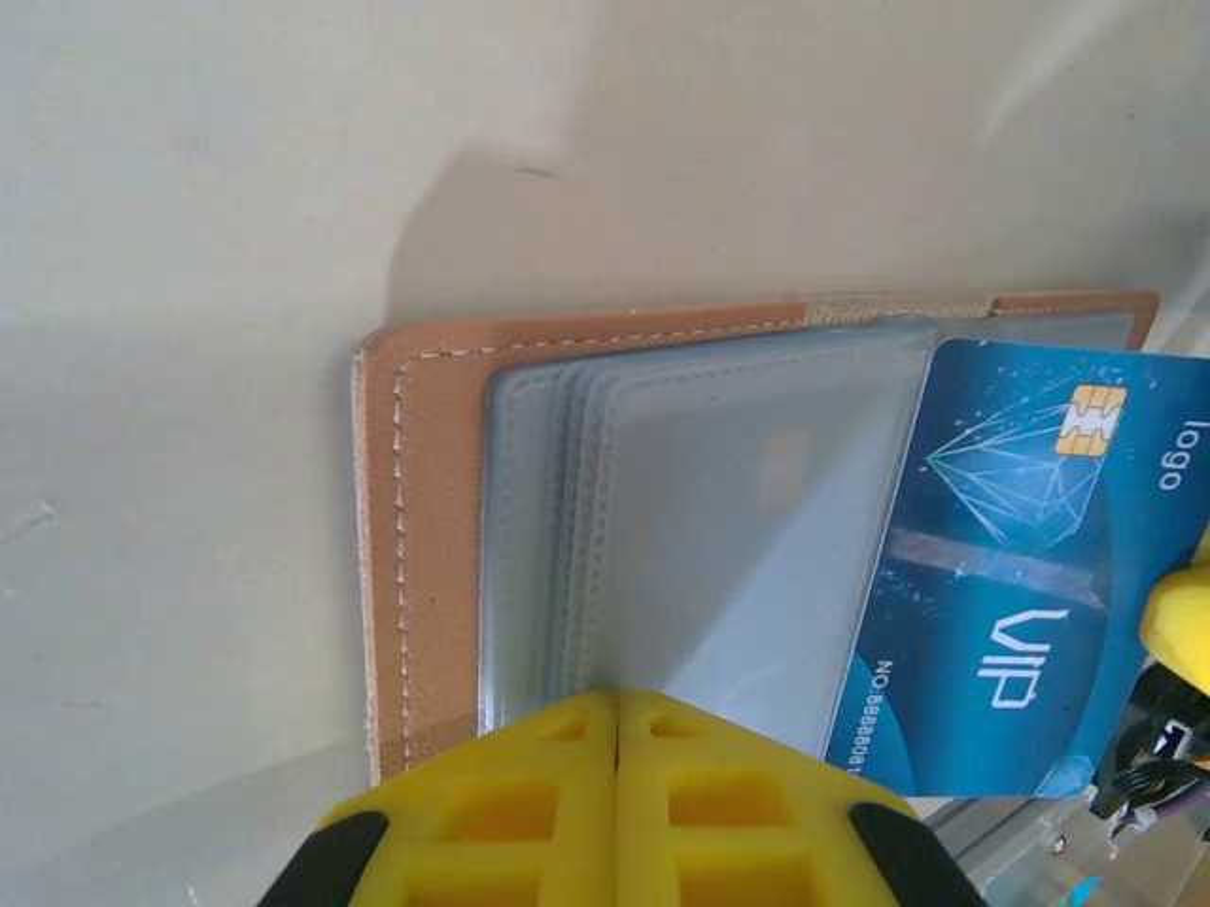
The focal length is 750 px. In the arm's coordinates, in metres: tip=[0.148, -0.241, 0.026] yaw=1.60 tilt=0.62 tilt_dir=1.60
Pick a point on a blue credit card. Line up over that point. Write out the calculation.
Blue credit card: pixel (1052, 492)
Going straight down, the gripper lands at: (568, 676)
Gap right in the image ≈ 0.071 m
Gap up in the image ≈ 0.016 m
Image right, in the arm's axes = (cos(yaw), sin(yaw)) = (cos(1.60), sin(1.60)) = (-0.029, 1.000)
Image up, in the arm's axes = (-sin(yaw), cos(yaw)) = (-1.000, -0.029)
Move = gap right × image right + gap up × image up = 0.071 × (-0.029, 1.000) + 0.016 × (-1.000, -0.029) = (-0.018, 0.071) m
Target = tip + move = (0.148, -0.241) + (-0.018, 0.071) = (0.130, -0.170) m
Length of the move = √((-0.018)² + 0.071²) = 0.073 m
Already lined up (within 0.02 m)? 0.073 ≥ 0.02, so no
